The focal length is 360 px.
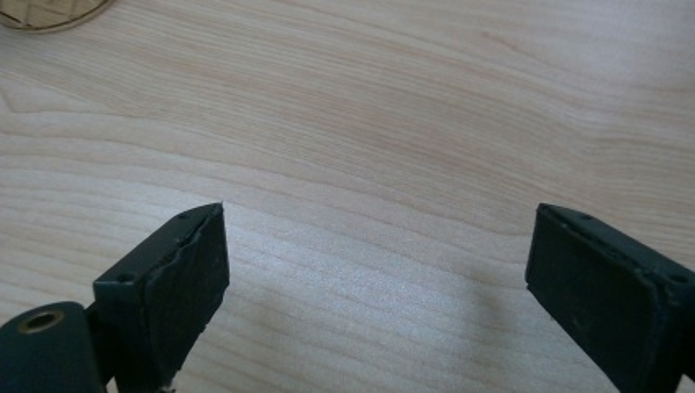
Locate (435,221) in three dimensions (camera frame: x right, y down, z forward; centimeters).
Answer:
(3.1, 0.9, 12.6)

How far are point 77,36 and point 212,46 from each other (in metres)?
0.07

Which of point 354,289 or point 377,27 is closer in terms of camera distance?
point 354,289

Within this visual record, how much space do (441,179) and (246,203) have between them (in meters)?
0.07

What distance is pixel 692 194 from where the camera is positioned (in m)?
0.13

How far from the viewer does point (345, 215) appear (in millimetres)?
128

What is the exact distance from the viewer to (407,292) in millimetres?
115

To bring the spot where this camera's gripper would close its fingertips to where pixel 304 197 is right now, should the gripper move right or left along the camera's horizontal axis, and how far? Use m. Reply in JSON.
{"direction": "left", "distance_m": 0.025}

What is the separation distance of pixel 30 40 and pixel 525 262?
249mm

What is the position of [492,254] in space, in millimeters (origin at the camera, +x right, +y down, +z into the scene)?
(49, 20, 120)

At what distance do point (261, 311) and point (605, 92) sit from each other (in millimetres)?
163

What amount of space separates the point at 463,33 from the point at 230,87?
112 millimetres

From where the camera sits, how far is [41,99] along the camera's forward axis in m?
0.16

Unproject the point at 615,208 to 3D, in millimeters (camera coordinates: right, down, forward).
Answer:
(95, 4, 126)

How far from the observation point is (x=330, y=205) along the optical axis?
0.428ft

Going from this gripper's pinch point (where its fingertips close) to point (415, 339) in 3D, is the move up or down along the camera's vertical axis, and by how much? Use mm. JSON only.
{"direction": "down", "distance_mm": 37}

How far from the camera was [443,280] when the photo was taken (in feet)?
0.38

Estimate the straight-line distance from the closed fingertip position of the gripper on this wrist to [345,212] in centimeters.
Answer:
1.9

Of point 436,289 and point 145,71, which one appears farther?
point 145,71

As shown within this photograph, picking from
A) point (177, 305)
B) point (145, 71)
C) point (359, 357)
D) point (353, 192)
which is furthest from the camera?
point (145, 71)

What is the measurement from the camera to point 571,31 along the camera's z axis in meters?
0.17

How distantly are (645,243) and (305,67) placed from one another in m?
0.15

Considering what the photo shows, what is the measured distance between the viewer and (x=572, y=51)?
0.16 meters

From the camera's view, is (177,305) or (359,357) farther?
(359,357)

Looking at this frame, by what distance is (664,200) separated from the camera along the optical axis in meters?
0.13

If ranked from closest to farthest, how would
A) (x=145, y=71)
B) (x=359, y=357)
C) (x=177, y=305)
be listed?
1. (x=177, y=305)
2. (x=359, y=357)
3. (x=145, y=71)

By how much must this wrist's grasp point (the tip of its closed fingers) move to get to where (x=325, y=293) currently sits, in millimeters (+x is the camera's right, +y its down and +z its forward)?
(-16, 25, 4)
